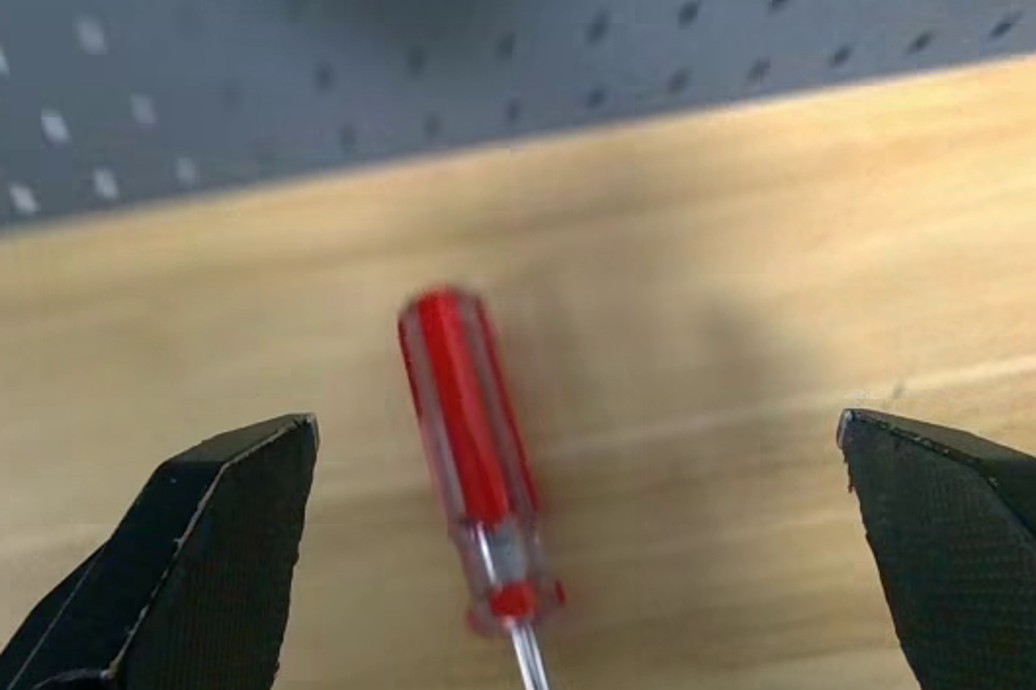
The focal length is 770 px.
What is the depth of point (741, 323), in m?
0.20
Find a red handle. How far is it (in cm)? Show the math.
Pixel: (470, 438)
Endpoints: (431, 291), (522, 623)
Size in pixels = √((522 - 431)² + (623 - 291)²) = 344 px
Real size ≈ 8.0 cm
Depth = focal length · real size / size in pixels = 770 · 8.0 / 344 = 17.9 cm
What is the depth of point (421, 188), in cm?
23.5
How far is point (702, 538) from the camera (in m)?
0.18
